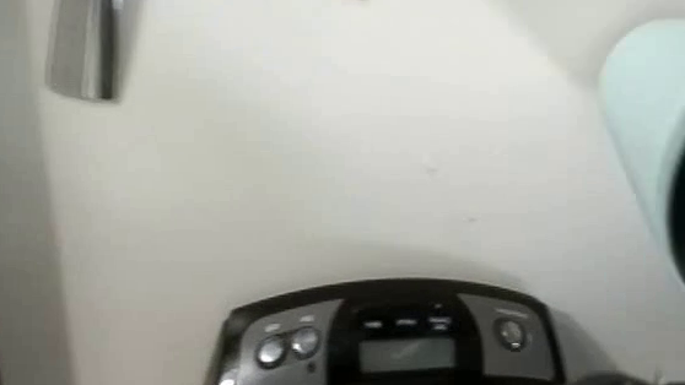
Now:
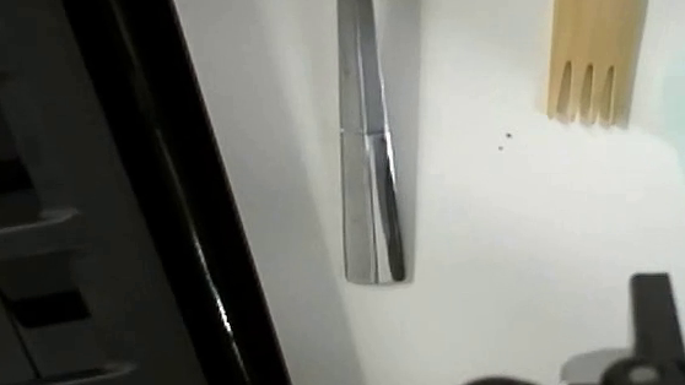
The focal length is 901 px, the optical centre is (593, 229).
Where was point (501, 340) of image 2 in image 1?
[209, 184]
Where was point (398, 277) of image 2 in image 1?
[104, 96]
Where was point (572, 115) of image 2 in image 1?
out of view
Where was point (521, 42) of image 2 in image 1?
out of view
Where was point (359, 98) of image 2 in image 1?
out of view
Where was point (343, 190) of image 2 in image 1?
out of view
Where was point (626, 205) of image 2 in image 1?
[353, 74]
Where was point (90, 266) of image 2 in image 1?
out of view
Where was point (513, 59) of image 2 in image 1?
out of view
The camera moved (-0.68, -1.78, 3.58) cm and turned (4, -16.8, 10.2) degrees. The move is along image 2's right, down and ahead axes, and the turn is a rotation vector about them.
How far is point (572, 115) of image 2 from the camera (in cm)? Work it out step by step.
Same point in image 1: out of view, so can't triangulate
Estimated depth ~ 29.3 cm
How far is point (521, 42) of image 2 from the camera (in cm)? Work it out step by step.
Same point in image 1: out of view, so can't triangulate
Estimated depth ~ 28.2 cm
